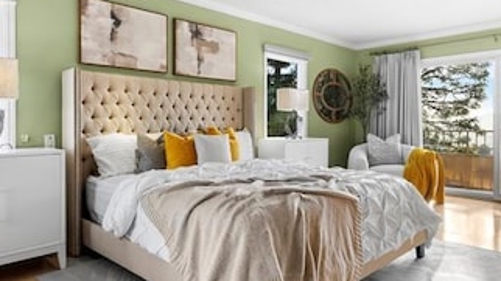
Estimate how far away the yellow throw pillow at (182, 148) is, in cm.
350.2
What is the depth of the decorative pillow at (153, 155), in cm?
350.8
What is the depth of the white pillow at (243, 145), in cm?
450.0
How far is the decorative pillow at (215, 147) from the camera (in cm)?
361.7
